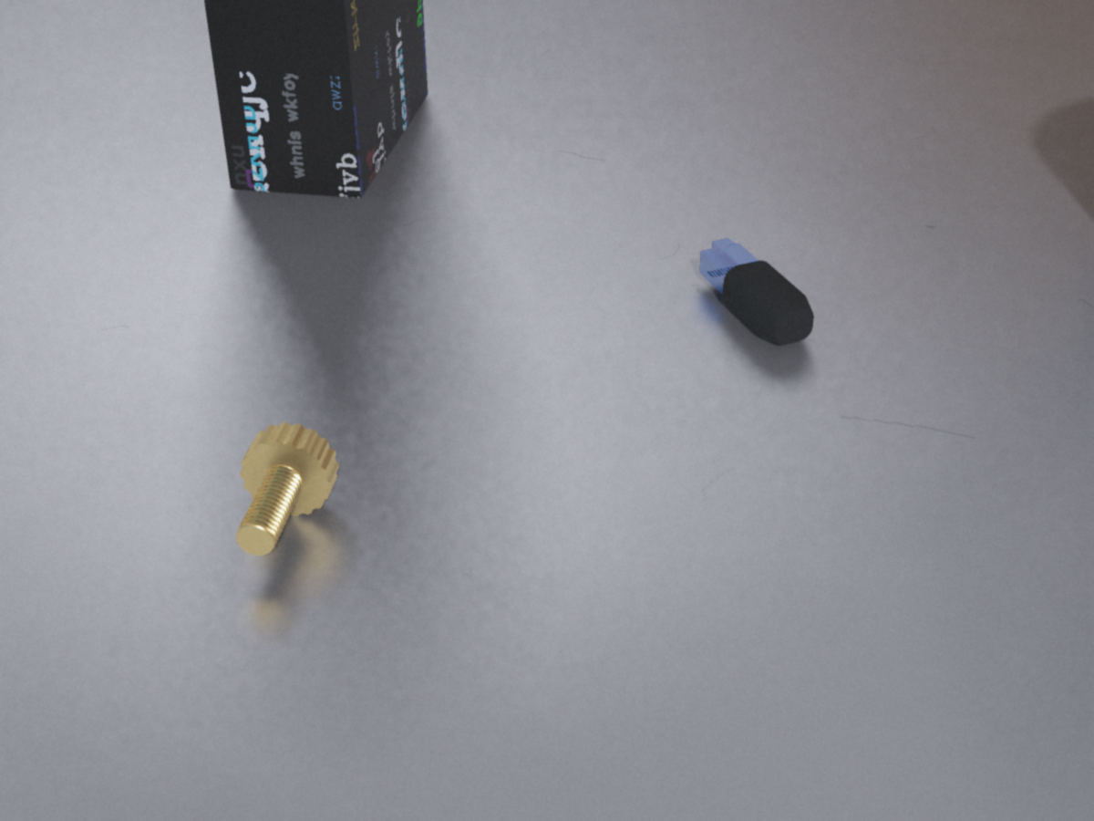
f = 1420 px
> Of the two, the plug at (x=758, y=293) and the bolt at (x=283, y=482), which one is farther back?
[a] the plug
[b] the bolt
[a] the plug
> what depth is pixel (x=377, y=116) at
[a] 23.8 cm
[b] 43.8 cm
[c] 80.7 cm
[b] 43.8 cm
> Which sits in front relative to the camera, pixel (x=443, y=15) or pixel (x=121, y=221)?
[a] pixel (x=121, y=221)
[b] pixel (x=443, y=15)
[a] pixel (x=121, y=221)
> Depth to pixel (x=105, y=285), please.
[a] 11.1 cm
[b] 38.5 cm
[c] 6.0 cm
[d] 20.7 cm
[b] 38.5 cm
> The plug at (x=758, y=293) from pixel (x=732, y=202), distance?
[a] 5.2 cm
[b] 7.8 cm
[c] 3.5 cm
[b] 7.8 cm
